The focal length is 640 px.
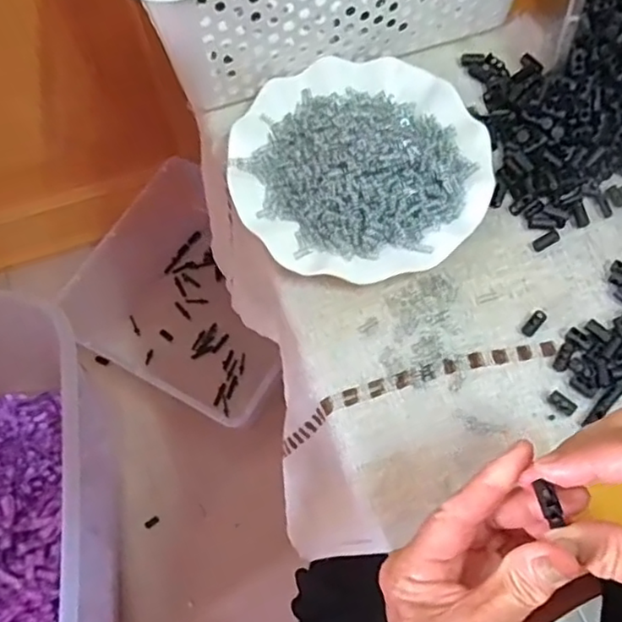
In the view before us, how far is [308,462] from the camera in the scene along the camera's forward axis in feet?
1.656

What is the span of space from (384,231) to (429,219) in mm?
34

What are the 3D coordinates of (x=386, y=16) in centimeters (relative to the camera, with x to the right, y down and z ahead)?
(5.8, -21.0, 48.5)

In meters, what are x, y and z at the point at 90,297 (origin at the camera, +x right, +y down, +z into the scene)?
(-0.308, -0.014, 0.941)

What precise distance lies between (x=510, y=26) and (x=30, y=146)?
1.936ft

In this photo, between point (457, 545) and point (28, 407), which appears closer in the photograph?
point (457, 545)

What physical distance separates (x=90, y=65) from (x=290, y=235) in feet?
1.485

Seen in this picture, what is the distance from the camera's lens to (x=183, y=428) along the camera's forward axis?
90.0 centimetres

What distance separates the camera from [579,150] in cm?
47.1

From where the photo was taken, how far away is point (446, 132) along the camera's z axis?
477 mm

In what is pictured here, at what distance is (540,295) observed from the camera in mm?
442

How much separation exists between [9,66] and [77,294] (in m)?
0.304

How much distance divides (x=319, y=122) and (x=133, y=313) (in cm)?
59.5

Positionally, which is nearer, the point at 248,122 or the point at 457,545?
the point at 457,545

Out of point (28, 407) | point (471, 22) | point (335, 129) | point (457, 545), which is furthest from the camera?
point (28, 407)

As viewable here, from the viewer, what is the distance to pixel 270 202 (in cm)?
46.0

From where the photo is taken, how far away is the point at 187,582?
0.831 metres

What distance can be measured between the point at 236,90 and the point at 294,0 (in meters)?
0.084

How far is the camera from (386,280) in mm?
448

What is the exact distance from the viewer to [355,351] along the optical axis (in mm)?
424

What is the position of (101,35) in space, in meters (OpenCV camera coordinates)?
(-0.222, -0.293, 0.745)

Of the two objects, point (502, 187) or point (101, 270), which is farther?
point (101, 270)

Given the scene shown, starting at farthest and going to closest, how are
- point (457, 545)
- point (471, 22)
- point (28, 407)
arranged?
1. point (28, 407)
2. point (471, 22)
3. point (457, 545)
